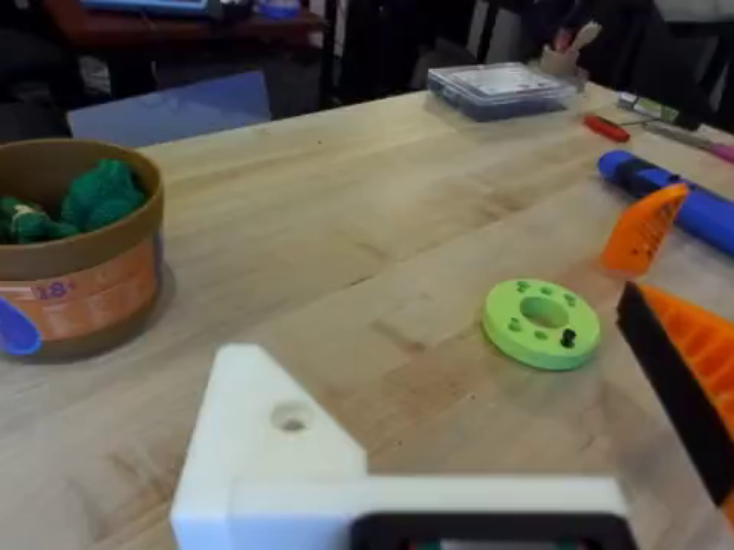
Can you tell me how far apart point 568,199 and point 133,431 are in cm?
50.9

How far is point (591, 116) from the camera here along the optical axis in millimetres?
827

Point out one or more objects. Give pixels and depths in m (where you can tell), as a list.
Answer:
- bare white holder (262, 445)
- yellow-orange bucket (38, 246): 0.299 m

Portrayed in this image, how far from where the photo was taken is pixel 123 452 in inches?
12.40

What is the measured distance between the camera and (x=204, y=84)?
1.585 m

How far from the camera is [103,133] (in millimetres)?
1414

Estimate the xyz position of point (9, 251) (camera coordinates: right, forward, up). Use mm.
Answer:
(-190, 296, 13)

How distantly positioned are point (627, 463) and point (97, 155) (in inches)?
16.35

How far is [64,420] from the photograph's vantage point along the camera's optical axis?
12.88 inches

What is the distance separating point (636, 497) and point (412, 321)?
0.618ft

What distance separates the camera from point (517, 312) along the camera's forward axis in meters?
0.428

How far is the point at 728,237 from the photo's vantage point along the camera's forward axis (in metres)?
0.556

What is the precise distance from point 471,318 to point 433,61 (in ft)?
8.793

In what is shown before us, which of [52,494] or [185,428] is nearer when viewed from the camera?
[52,494]

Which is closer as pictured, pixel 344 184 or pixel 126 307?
pixel 126 307

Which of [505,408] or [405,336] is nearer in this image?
[505,408]

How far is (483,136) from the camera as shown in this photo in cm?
74.9

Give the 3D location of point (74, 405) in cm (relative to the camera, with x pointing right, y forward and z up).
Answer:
(-17.8, 33.6, -7.9)
